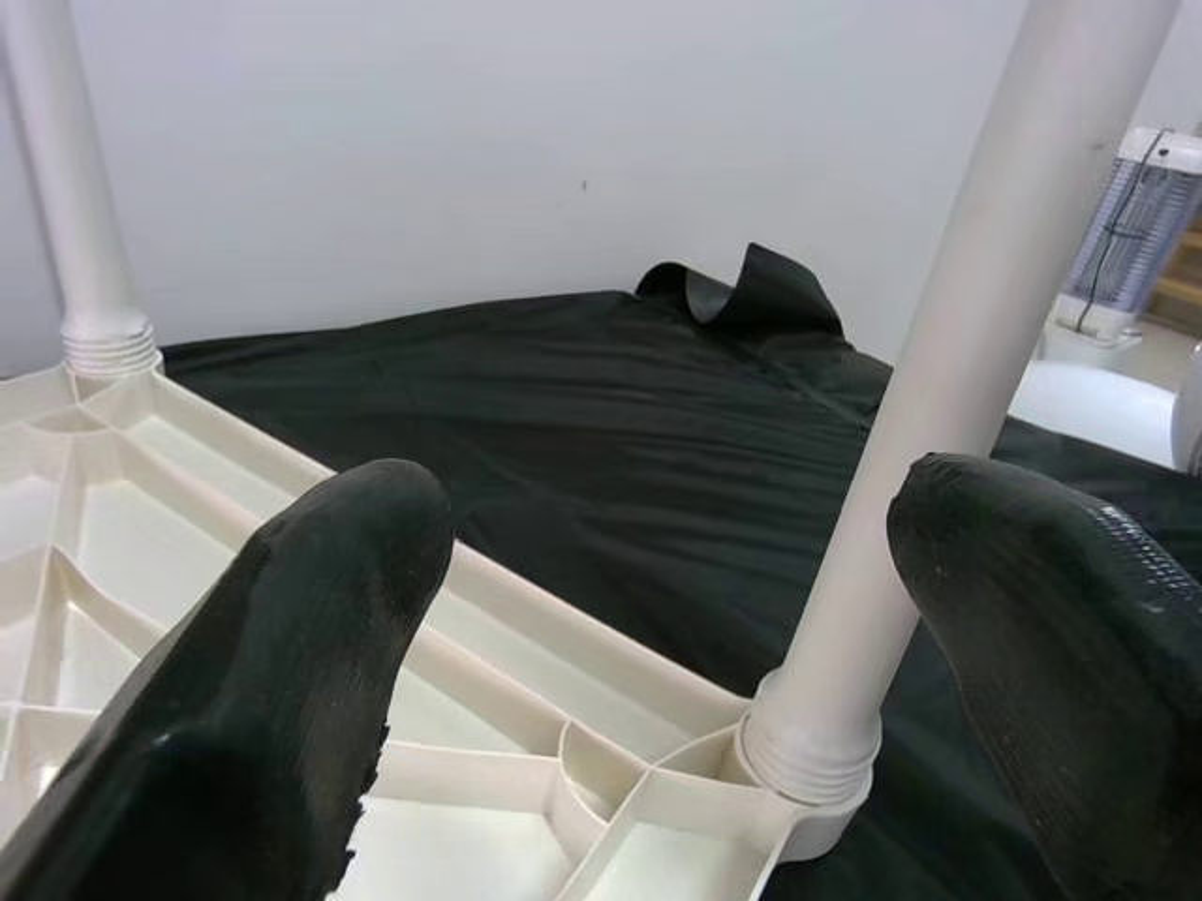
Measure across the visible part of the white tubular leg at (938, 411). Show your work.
Real span ≈ 3.4 cm
Edge pixels: (886, 391), (997, 434)
Span in pixels = √((997 − 886)² + (434 − 391)²) = 119 px
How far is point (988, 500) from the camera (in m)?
0.083
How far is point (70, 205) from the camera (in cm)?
44.7
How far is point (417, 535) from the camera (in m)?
0.089
